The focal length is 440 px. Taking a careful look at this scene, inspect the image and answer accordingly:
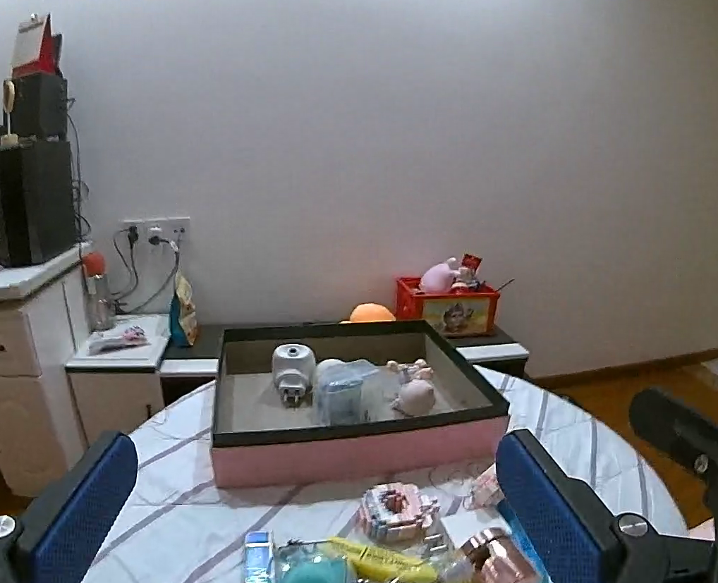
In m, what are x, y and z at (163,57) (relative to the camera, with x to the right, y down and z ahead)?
(-0.635, -0.805, 1.209)

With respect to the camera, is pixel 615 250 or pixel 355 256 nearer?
pixel 355 256

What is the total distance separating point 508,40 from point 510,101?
261 mm

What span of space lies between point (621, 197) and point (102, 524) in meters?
2.19

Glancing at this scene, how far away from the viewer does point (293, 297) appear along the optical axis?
154.7 centimetres

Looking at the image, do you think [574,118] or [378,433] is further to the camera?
[574,118]

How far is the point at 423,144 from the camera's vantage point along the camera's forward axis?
1495mm

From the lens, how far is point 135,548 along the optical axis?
0.830 ft

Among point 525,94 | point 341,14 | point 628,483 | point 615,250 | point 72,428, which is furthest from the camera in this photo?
point 615,250

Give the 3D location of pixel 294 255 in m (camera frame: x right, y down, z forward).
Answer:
(-0.224, -0.126, 1.505)

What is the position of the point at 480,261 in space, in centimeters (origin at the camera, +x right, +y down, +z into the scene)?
(47.0, -11.5, 163.0)

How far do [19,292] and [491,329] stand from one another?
4.871 feet

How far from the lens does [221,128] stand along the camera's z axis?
1328 mm

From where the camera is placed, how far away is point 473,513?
0.30 metres

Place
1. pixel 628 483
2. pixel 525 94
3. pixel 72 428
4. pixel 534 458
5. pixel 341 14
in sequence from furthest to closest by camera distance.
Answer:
pixel 525 94 → pixel 341 14 → pixel 72 428 → pixel 628 483 → pixel 534 458

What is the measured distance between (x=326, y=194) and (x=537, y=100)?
95.8 centimetres

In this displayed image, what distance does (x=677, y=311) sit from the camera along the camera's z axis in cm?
205.2

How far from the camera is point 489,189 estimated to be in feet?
5.24

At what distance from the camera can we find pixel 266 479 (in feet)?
1.14

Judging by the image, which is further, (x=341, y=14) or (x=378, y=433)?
(x=341, y=14)

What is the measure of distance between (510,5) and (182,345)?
179.6cm

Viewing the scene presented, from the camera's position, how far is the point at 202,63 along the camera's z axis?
124.7 centimetres

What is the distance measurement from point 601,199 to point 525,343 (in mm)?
750
